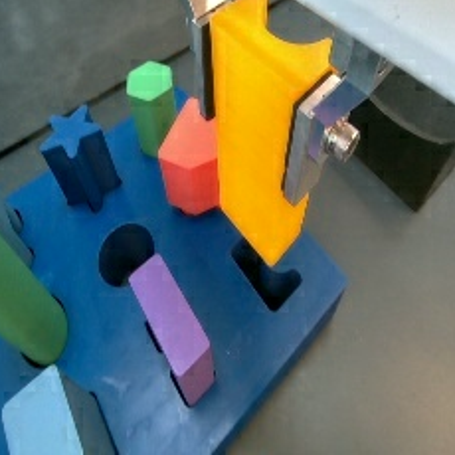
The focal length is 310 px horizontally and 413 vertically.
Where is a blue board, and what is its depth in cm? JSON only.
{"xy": [109, 353], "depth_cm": 20.5}
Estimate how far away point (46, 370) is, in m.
0.152
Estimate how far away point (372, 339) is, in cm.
25.8
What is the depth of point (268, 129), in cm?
12.7
